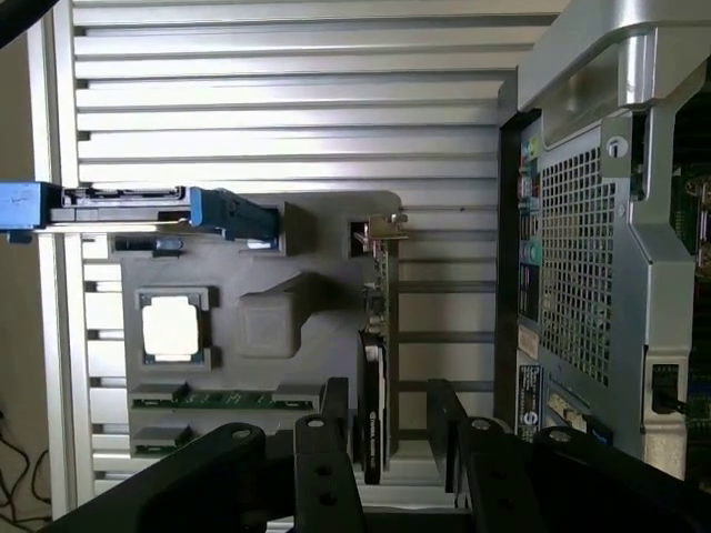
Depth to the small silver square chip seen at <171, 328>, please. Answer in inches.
13.0 inches
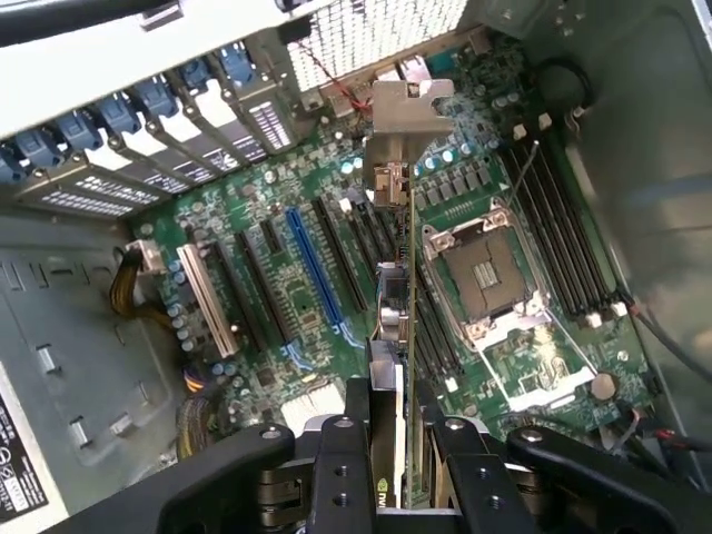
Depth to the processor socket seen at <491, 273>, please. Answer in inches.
12.9 inches
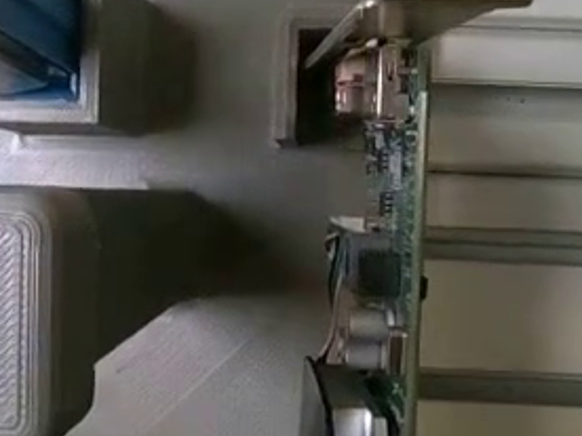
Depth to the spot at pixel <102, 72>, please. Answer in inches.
7.4 inches
